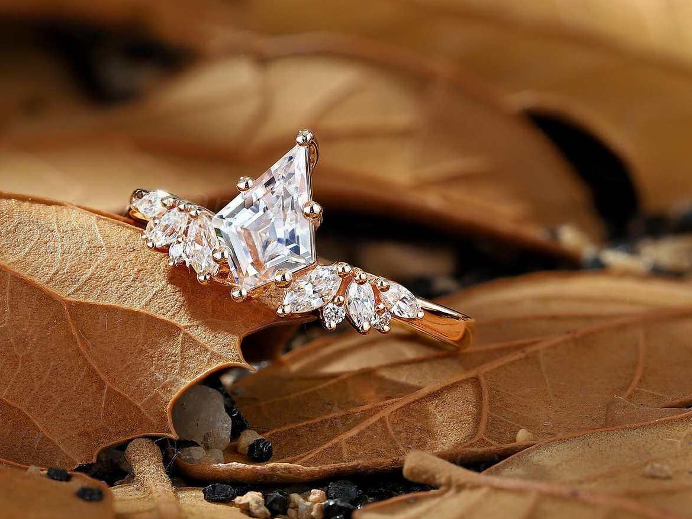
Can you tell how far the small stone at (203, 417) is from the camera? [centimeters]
7.9 centimeters.
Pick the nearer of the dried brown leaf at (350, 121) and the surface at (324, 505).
The surface at (324, 505).
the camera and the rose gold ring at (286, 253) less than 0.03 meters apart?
No.
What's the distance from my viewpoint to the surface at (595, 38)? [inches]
4.2 inches.
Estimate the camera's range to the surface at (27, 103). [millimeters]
115 millimeters.
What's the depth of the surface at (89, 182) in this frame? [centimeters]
9.1 centimeters.
